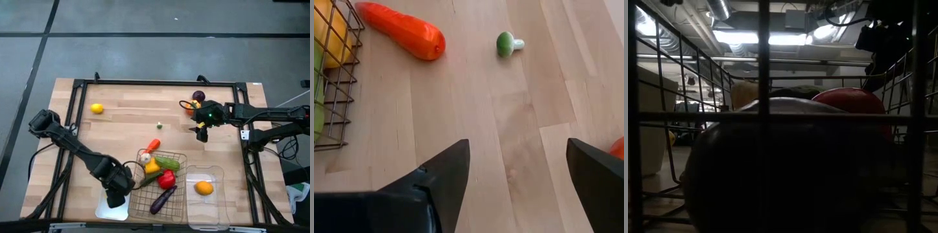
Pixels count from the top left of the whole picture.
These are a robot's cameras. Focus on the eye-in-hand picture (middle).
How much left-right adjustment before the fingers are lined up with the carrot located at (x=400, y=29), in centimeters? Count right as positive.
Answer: -12.6
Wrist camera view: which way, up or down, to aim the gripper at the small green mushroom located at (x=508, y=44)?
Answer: up
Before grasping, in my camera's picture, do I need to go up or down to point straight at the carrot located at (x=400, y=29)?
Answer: up
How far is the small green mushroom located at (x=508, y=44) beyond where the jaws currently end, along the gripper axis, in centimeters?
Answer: 17.3
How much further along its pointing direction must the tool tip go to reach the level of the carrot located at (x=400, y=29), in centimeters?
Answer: 17.6
